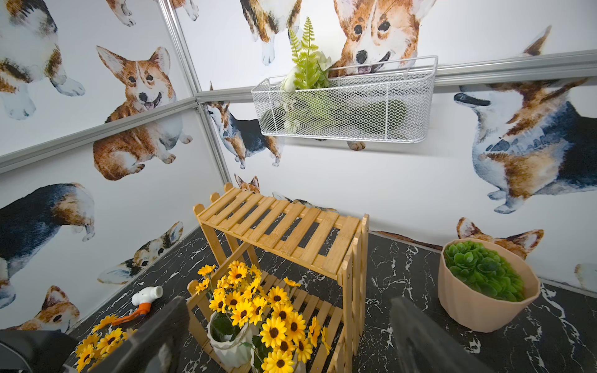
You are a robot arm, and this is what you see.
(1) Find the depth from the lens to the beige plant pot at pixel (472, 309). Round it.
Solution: 38 cm
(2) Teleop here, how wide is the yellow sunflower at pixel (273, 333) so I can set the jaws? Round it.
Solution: 4 cm
